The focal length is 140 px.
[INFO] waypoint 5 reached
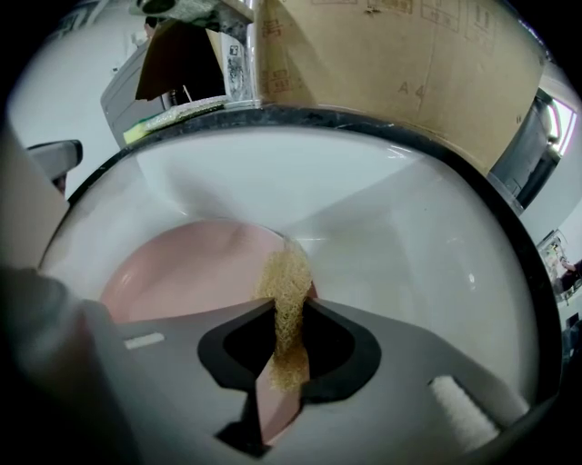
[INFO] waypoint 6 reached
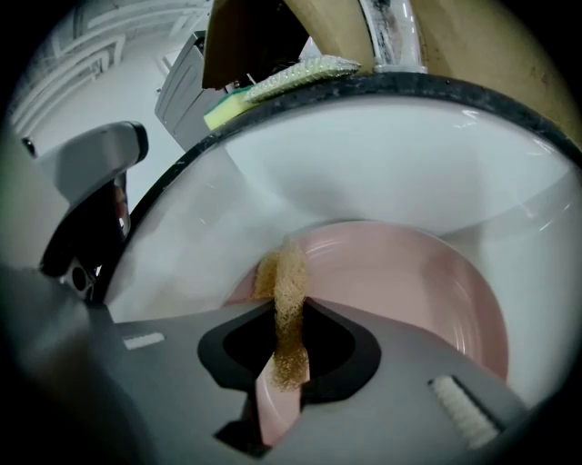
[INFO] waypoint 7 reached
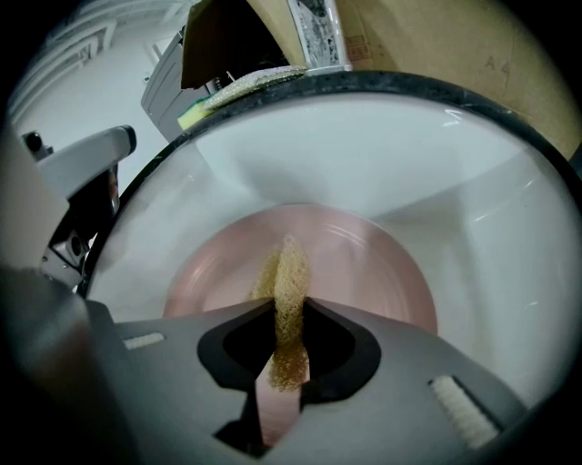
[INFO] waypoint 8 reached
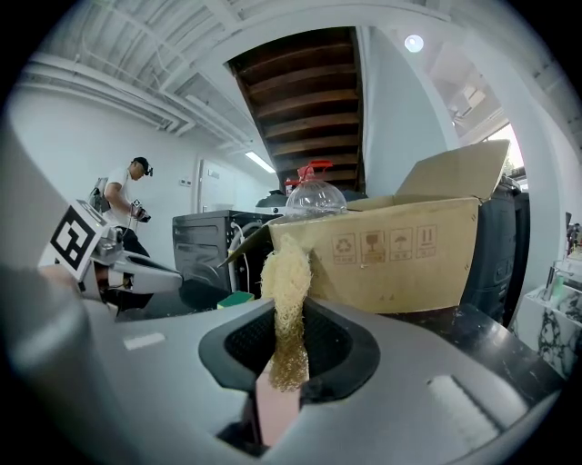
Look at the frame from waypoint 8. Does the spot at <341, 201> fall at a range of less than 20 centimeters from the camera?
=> nope
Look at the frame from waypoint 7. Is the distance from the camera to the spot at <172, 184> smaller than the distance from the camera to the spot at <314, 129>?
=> nope
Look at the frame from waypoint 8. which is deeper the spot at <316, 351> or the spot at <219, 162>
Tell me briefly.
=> The spot at <219, 162>, I'd say.
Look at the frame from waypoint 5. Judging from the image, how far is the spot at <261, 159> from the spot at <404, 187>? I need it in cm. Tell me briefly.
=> It's about 13.8 centimeters.
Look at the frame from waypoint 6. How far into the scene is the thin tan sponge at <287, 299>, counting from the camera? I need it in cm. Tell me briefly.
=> I'd estimate 9.0 centimeters.
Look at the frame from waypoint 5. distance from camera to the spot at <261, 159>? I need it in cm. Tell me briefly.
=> About 12.4 centimeters.
